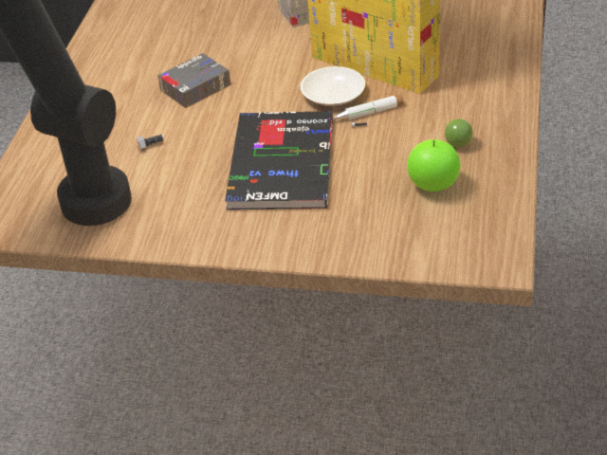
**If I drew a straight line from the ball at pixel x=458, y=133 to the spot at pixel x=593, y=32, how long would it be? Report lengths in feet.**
5.5ft

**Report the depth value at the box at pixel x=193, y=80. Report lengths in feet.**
5.6ft

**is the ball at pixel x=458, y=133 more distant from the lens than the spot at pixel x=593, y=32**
Nope

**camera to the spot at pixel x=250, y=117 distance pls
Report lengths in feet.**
5.4ft

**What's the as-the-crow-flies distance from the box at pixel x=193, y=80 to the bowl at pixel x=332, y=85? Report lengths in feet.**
0.7ft

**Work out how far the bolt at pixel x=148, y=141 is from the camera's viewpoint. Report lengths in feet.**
5.3ft

